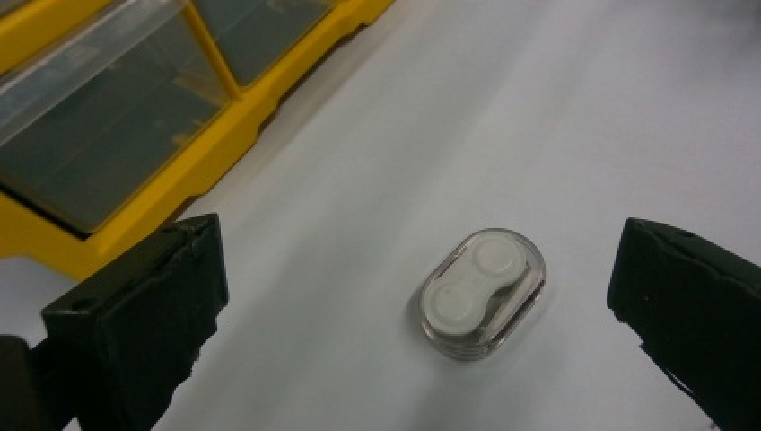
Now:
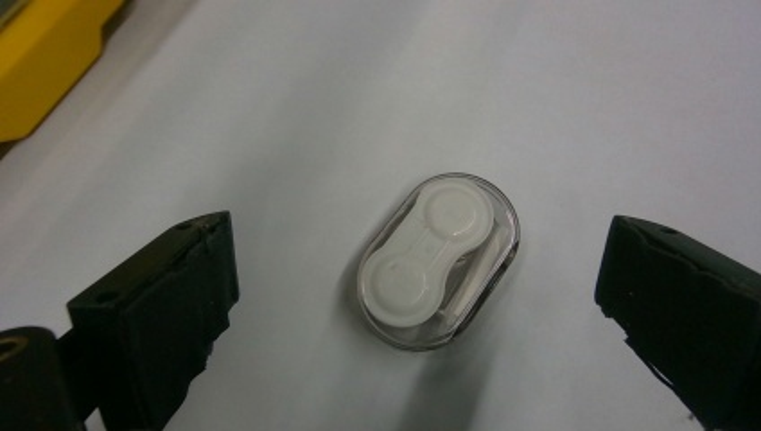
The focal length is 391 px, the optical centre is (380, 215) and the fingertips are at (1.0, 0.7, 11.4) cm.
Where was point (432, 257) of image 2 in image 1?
[477, 287]
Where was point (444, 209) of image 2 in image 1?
[488, 253]
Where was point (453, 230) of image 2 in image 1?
[494, 269]
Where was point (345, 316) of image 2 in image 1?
[409, 332]
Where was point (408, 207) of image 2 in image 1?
[461, 251]
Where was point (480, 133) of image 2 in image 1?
[521, 203]
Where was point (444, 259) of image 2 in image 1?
[486, 288]
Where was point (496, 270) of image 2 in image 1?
[527, 298]
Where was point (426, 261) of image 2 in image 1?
[472, 289]
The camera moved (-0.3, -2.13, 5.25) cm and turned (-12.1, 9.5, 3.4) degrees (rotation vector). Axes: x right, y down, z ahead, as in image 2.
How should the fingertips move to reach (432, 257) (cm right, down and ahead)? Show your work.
Same point in image 1: (477, 287)
Lens distortion: small
Corrected for the turn = (477, 287) rotated by (12.1, -9.5, -3.4) degrees = (411, 199)
Parallax in y = 199 - 257 = -58 px
Pixels from centre = 199 - 215 = -16 px
Depth = (focal length · move down - pixels from centre · move ahead) / parallax = (391 · (-2.13) - (-16) · 5.25) / (-58) = (-832.83 - (-84)) / (-58) = -748.83 / (-58) = 12.9 cm
Right of the camera = (x - centre x) · depth / focal length = (432 - 380) · 12.9 / 391 = 1.7 cm
Down from the camera = (y - centre y) · depth / focal length = (257 - 215) · 12.9 / 391 = 1.4 cm
From the fingertips = (right, down, depth) - fingertips = (1.7, 1.4, 12.9) - (1.0, 0.7, 11.4) = (0.7, 0.7, 1.5) cm
Between the fingers? maybe
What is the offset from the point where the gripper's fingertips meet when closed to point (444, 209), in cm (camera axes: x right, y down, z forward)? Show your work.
Same point in image 1: (488, 253)
Lens distortion: small
Corrected for the turn = (488, 253) rotated by (12.1, -9.5, -3.4) degrees = (420, 166)
Parallax in y = 166 - 209 = -43 px
Pixels from centre = 166 - 215 = -49 px
Depth = (focal length · move down - pixels from centre · move ahead) / parallax = (391 · (-2.13) - (-49) · 5.25) / (-43) = (-832.83 - (-257.25)) / (-43) = -575.58 / (-43) = 13.4 cm
Right of the camera = (x - centre x) · depth / focal length = (444 - 380) · 13.4 / 391 = 2.2 cm
Down from the camera = (y - centre y) · depth / focal length = (209 - 215) · 13.4 / 391 = -0.2 cm
From the fingertips = (right, down, depth) - fingertips = (2.2, -0.2, 13.4) - (1.0, 0.7, 11.4) = (1.2, -0.9, 2.0) cm
Between the fingers? no
